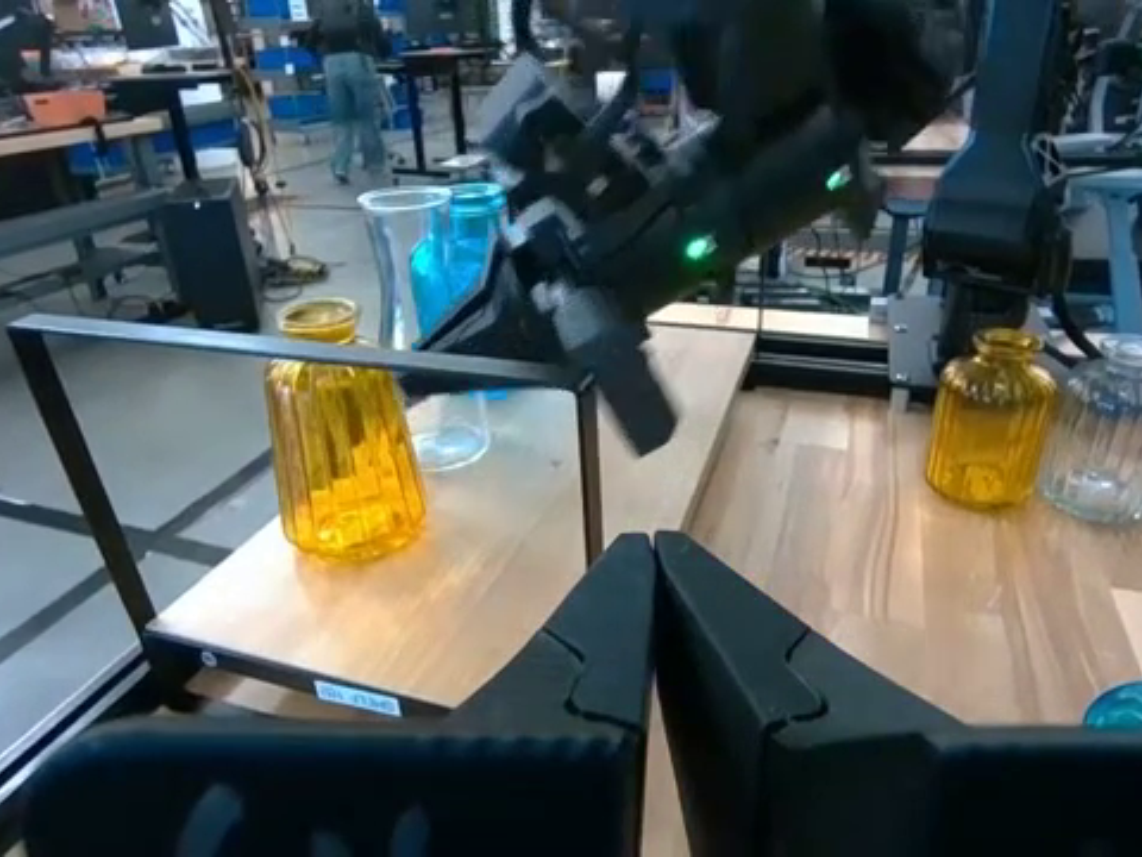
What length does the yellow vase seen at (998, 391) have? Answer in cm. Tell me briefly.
In real life, the yellow vase seen at (998, 391) is about 10.3 cm long.

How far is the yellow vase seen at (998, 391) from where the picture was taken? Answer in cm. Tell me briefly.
The yellow vase seen at (998, 391) sits 42.9 cm from the camera.

